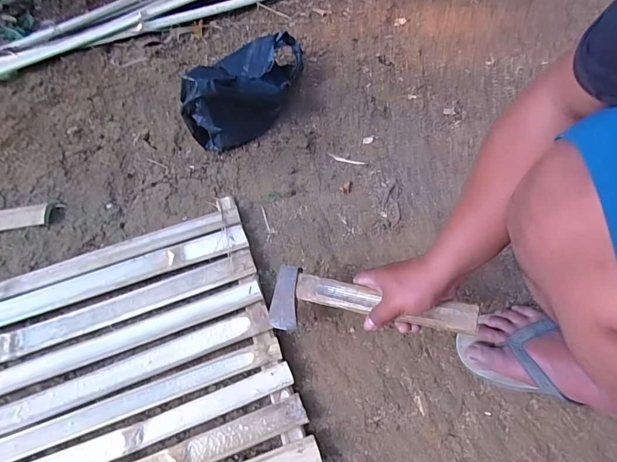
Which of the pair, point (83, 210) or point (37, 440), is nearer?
point (37, 440)

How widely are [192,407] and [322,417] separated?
0.177 metres

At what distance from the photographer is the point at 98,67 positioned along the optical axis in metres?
0.951

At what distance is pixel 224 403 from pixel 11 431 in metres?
0.293

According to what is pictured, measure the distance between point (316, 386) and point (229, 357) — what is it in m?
0.132

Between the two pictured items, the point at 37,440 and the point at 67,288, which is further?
the point at 67,288

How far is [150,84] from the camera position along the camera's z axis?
0.892 meters

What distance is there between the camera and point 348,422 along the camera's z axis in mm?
518

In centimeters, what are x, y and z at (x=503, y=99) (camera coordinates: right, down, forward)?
(40.5, -27.5, 80.2)

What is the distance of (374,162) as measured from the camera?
0.737 m

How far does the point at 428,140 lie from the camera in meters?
0.757

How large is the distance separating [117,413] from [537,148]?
23.33 inches

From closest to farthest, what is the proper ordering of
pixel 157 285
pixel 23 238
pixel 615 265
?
pixel 615 265
pixel 157 285
pixel 23 238

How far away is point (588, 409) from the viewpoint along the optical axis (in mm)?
502

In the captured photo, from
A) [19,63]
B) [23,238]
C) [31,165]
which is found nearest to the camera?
[23,238]

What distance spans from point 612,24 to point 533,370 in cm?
41.0

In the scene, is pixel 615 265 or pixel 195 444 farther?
pixel 195 444

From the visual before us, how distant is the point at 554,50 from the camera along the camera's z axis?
2.759ft

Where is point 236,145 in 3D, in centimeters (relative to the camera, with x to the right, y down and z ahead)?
(-14.5, -17.0, 77.1)

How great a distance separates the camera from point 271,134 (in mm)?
786

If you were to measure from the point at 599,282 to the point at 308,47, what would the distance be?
845 millimetres

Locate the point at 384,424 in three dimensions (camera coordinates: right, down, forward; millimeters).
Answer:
(101, 259, 515)

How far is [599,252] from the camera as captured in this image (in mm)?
219
